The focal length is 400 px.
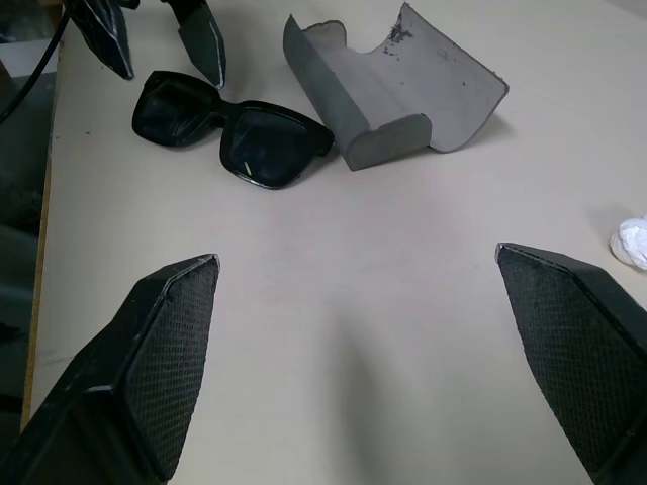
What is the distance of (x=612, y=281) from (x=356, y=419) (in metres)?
0.114

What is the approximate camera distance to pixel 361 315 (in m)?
0.188

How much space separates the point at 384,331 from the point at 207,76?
0.206 meters

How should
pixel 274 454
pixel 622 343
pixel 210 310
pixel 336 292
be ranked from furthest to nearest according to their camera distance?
pixel 336 292, pixel 274 454, pixel 210 310, pixel 622 343

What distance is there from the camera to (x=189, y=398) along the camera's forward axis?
7.7 centimetres

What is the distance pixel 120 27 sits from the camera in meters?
0.202

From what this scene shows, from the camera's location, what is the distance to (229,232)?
0.219m

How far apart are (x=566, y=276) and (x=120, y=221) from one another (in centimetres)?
21.6

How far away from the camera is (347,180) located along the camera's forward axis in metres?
0.251

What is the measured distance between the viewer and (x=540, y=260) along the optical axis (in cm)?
8.3

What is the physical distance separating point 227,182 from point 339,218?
0.074 meters

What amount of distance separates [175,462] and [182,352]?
1.9 centimetres

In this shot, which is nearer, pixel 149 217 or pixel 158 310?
pixel 158 310

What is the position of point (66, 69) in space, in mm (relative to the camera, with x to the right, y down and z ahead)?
(-210, -143, 327)

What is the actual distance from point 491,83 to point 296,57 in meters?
0.145

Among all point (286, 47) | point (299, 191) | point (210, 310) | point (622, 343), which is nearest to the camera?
point (622, 343)

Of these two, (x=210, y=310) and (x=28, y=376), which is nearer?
(x=210, y=310)

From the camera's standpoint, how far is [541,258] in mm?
83

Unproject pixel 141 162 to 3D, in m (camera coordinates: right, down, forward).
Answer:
(-0.114, -0.051, 0.255)

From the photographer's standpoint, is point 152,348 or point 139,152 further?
point 139,152

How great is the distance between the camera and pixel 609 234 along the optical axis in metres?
0.226

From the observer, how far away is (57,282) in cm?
19.5

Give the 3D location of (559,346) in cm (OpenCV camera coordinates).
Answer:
(4.6, 2.0, 7.6)
